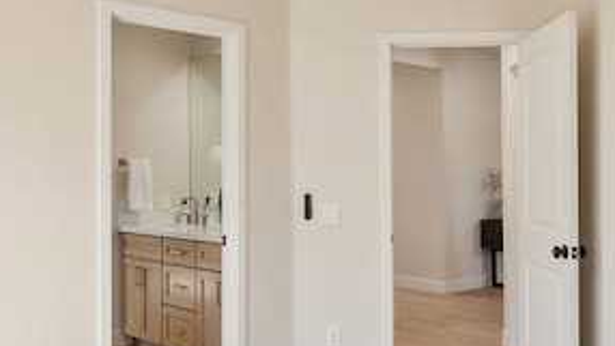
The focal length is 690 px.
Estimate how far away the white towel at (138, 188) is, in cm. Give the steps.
Opposite edges: (139, 158), (139, 212)
True size ≈ 39.1 cm
Size in the image = 212 - 158 = 54 px
Distance = focal length * true size / size in the image = 690 * 39.1 / 54 = 499.6 cm
